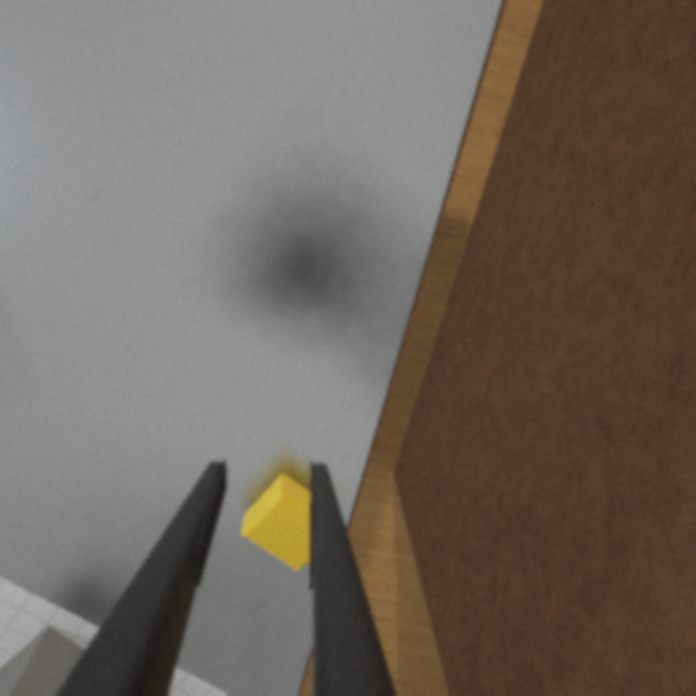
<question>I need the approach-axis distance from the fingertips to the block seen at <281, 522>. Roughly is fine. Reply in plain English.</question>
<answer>67 millimetres.</answer>
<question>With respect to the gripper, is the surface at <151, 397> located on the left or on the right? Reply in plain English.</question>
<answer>Looks like left.</answer>
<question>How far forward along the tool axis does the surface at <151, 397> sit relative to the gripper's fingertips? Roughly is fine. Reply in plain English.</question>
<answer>About 82 millimetres, forward only.</answer>
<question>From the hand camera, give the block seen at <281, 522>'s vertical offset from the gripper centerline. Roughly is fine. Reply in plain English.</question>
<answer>Roughly 63 millimetres down.</answer>
